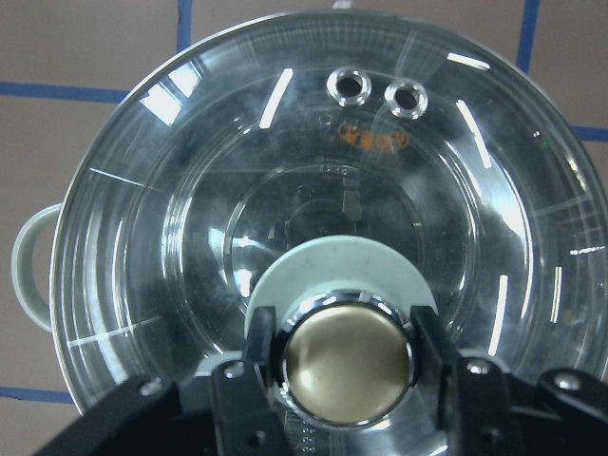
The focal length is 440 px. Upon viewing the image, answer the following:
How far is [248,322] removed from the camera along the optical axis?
15.5 centimetres

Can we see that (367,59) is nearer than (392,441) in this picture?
Yes

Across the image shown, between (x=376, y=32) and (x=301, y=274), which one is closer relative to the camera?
(x=301, y=274)

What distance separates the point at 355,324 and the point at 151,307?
11.3cm

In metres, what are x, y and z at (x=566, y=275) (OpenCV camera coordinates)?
(0.109, 0.021, 0.189)

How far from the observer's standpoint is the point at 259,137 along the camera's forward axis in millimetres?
196

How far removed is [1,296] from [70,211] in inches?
8.47

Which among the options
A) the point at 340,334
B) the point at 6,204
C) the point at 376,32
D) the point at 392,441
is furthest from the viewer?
the point at 6,204

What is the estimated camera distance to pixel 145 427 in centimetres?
9.5

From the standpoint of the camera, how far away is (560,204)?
0.606 feet

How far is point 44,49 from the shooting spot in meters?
0.31

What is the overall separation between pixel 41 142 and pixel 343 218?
0.25 metres

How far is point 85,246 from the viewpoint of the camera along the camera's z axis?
19.0cm

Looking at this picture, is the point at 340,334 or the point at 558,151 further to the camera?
the point at 558,151

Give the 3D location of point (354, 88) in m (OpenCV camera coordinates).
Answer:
(0.018, -0.058, 0.187)

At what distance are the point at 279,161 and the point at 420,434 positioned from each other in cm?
14.0

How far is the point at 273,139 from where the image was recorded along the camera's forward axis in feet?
0.64

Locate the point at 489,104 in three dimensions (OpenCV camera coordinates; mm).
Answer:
(73, -50, 182)

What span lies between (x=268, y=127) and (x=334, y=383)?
0.369 feet

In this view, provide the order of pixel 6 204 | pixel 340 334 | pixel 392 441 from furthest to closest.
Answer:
1. pixel 6 204
2. pixel 392 441
3. pixel 340 334

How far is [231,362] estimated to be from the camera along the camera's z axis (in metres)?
0.11

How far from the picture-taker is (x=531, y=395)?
106 mm

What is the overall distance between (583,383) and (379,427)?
4.67 inches
